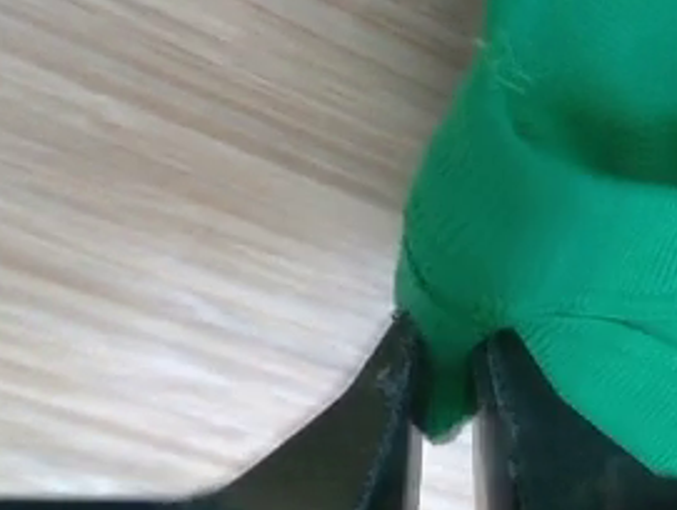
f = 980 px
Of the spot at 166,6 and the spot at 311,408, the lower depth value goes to the spot at 166,6.
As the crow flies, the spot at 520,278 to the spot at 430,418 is 3.1 centimetres.
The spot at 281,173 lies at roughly 17.5 centimetres from the camera.
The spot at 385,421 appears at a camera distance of 10.3 centimetres.
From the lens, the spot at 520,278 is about 17.1 centimetres away.
